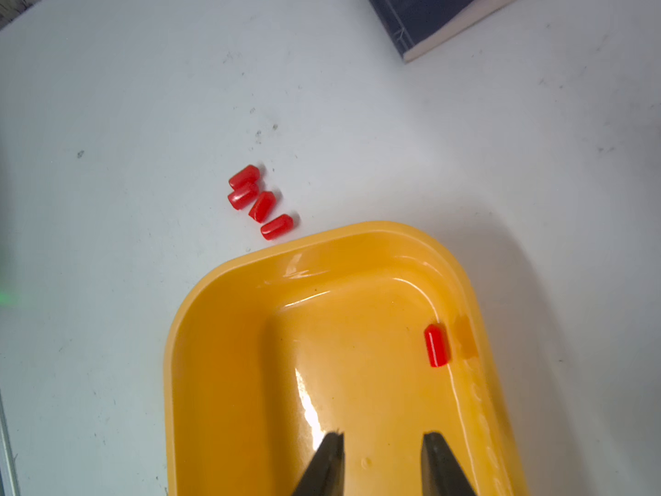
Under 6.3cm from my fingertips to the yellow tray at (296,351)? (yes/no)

No

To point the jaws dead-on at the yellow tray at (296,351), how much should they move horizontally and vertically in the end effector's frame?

5.7cm left and 5.3cm down

